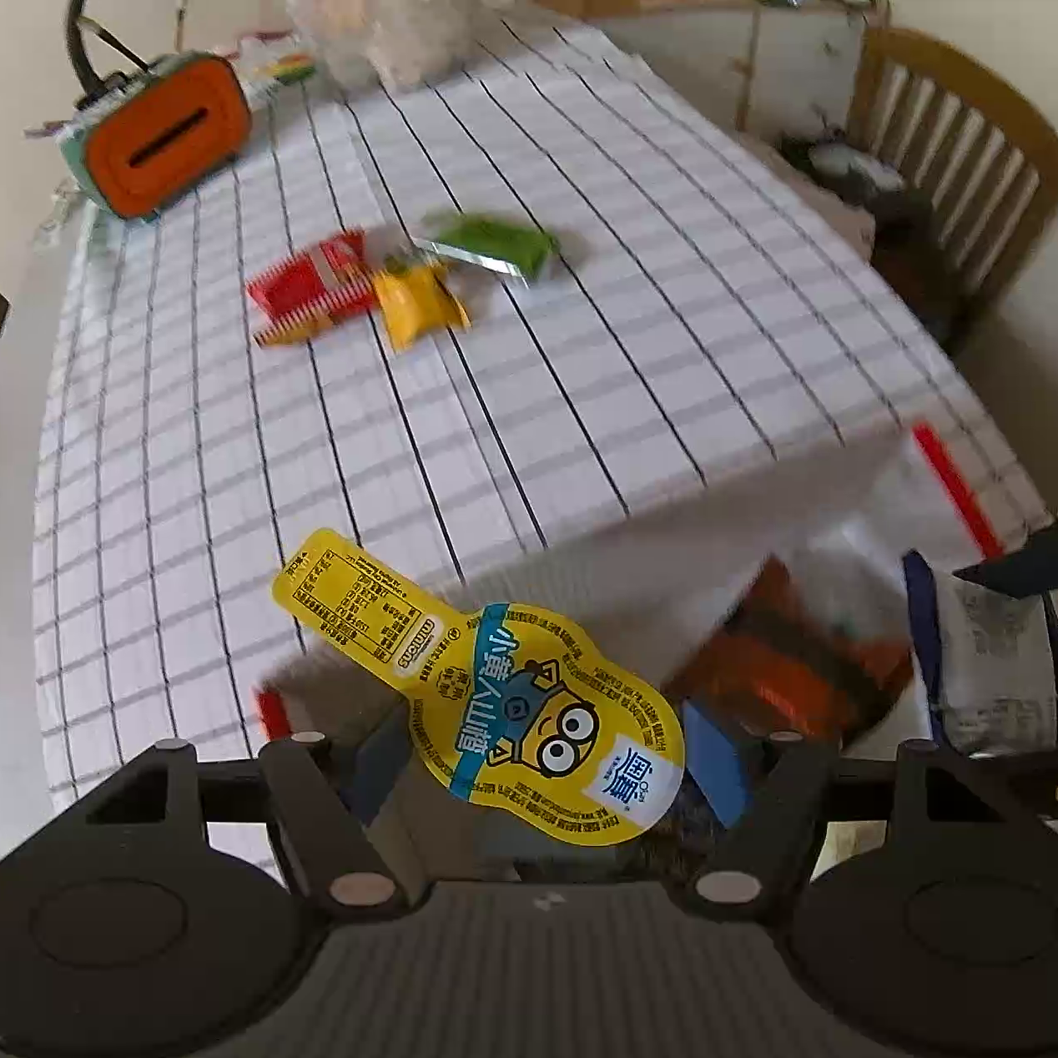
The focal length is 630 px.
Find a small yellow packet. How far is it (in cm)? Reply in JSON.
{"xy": [522, 721], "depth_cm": 14.7}
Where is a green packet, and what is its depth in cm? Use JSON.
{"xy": [500, 246], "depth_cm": 39.4}
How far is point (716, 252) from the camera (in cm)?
40.6
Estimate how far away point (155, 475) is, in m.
0.37
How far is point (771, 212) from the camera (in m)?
0.42
